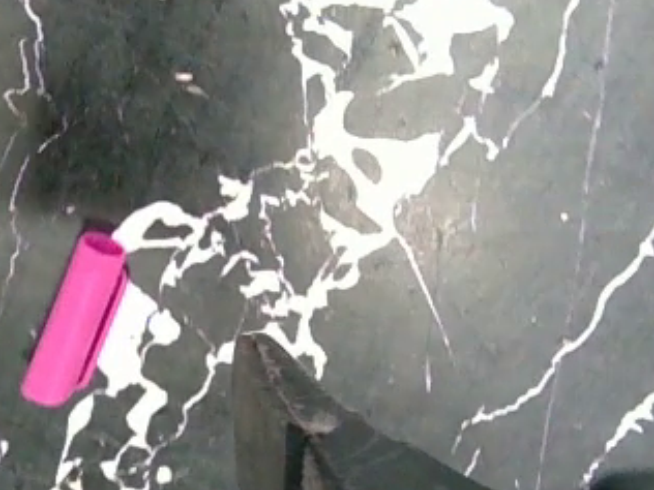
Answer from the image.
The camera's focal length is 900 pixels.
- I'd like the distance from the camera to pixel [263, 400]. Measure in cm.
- That's 11.1 centimetres.
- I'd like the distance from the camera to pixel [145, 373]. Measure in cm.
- That's 21.1 centimetres.
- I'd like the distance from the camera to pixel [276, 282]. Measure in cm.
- That's 20.4 centimetres.
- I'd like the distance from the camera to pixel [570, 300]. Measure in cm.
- That's 21.5 centimetres.
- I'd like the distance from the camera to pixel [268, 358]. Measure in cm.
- That's 12.9 centimetres.
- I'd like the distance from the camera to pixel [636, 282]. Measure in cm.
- That's 21.5 centimetres.
